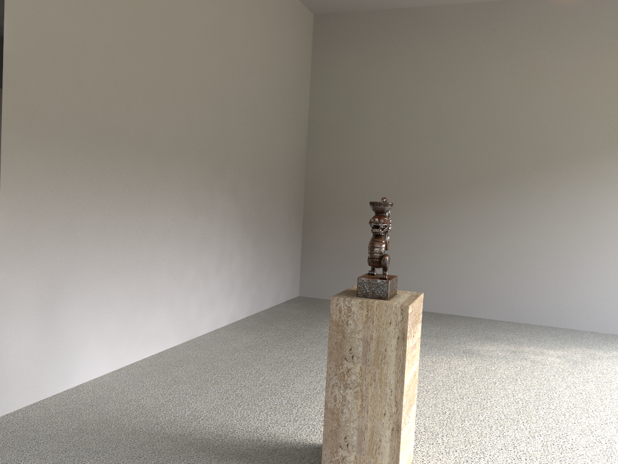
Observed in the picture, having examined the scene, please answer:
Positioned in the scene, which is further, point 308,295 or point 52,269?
point 308,295

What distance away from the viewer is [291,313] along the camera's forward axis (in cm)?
491

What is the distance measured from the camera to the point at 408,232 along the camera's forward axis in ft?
17.6

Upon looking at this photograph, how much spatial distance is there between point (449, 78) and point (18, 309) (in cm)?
424

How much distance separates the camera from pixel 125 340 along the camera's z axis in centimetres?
318

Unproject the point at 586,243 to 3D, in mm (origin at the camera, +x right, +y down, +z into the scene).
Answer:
(2494, 149, 4812)

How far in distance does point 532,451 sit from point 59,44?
288 centimetres

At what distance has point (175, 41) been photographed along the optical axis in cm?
345

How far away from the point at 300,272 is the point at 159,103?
114 inches

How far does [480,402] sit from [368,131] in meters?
3.24

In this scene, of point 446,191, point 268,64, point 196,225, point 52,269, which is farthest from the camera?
point 446,191

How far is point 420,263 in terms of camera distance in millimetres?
5338

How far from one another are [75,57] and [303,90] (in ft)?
10.3

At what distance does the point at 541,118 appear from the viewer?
16.1 ft

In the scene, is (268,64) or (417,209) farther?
(417,209)

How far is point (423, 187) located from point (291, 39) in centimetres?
193

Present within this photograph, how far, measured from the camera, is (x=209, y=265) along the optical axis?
402 centimetres

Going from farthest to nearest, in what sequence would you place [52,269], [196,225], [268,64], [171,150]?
[268,64], [196,225], [171,150], [52,269]

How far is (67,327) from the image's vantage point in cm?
275

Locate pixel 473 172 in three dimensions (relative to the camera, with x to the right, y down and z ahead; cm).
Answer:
(158, -52, 514)

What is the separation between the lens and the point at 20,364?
2.49 m

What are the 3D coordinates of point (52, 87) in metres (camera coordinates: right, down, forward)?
(-1.23, -0.66, 2.56)

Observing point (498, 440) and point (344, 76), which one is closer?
point (498, 440)
